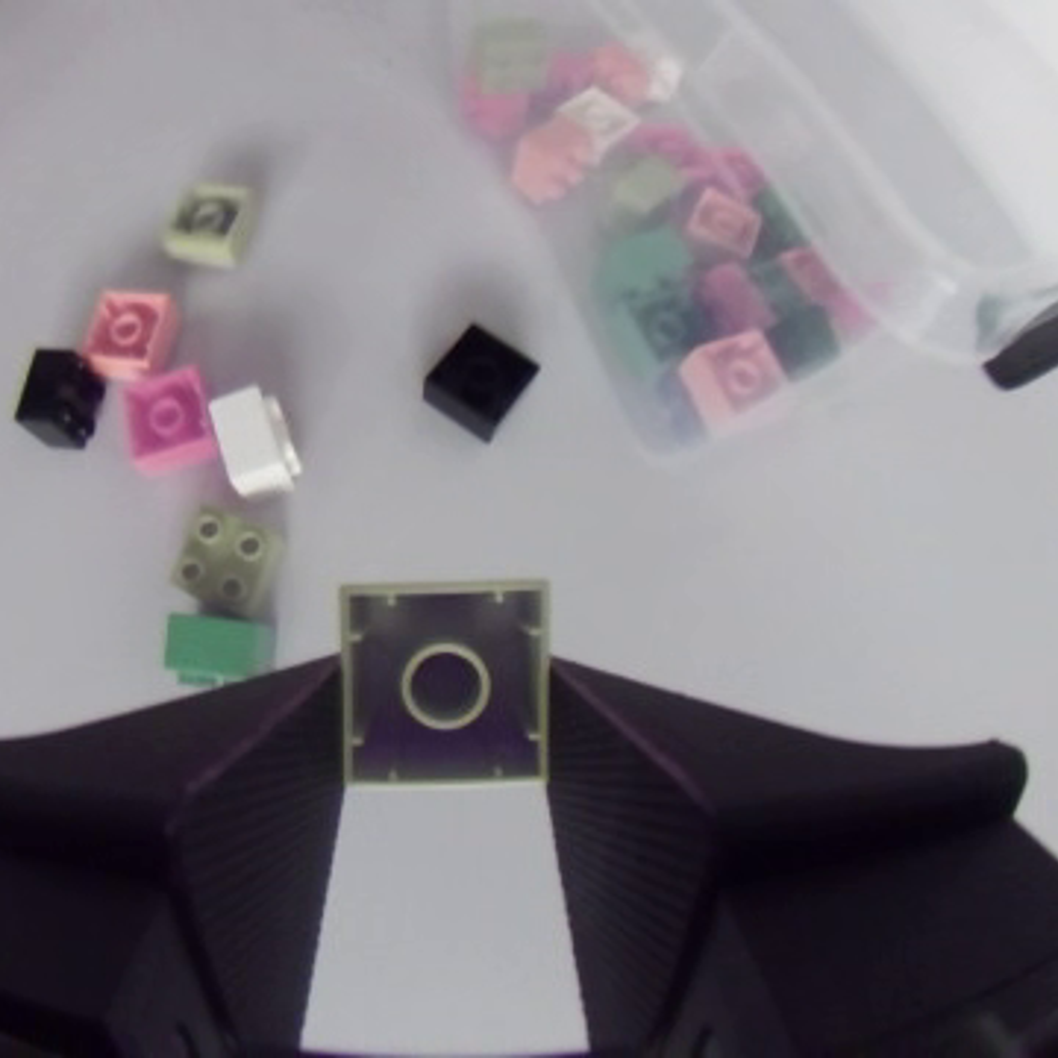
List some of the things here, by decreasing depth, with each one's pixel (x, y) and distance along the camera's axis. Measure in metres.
pink toy brick: [489, 116]; 0.278 m
green toy brick: [213, 227]; 0.265 m
black toy brick: [480, 377]; 0.246 m
pink toy brick: [130, 336]; 0.245 m
pink toy brick: [556, 154]; 0.234 m
pink toy brick: [168, 427]; 0.233 m
green toy brick: [506, 54]; 0.228 m
white toy brick: [251, 430]; 0.222 m
black toy brick: [60, 398]; 0.220 m
green toy brick: [227, 562]; 0.218 m
green toy brick: [207, 650]; 0.199 m
pink toy brick: [730, 377]; 0.184 m
green toy brick: [648, 186]; 0.178 m
pink toy brick: [727, 292]; 0.164 m
pink toy brick: [615, 69]; 0.158 m
pink toy brick: [721, 221]; 0.150 m
green toy brick: [780, 233]; 0.130 m
pink toy brick: [803, 265]; 0.129 m
pink toy brick: [742, 168]; 0.128 m

